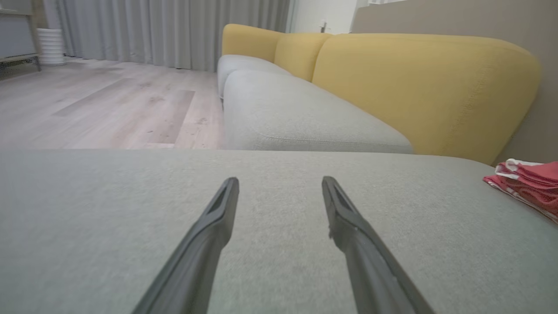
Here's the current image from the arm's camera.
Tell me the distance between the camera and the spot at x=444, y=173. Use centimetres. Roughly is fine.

About 39 cm

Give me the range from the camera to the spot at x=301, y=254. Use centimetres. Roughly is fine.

About 18 cm

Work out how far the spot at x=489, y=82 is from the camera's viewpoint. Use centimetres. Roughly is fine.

About 56 cm

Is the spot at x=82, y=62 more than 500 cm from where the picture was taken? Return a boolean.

False

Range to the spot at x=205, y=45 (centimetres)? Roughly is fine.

About 309 cm

